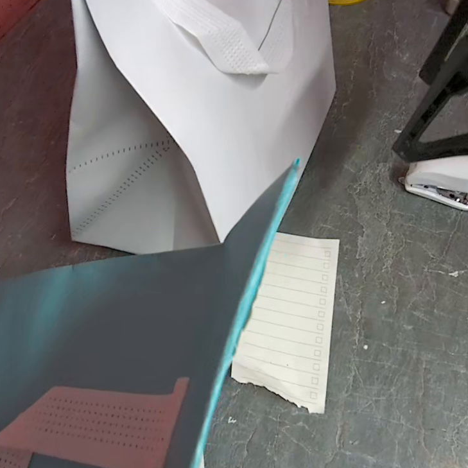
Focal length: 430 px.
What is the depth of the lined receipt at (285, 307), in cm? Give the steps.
Real span ≈ 12.5 cm
Endpoints: (277, 393), (292, 235)
Span in pixels = √((292 − 277)² + (393 − 235)²) = 159 px
Depth = focal length × real span / span in pixels = 430 × 12.5 / 159 = 33.8 cm
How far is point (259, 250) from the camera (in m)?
0.113
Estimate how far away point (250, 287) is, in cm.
10.9
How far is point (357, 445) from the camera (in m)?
0.298
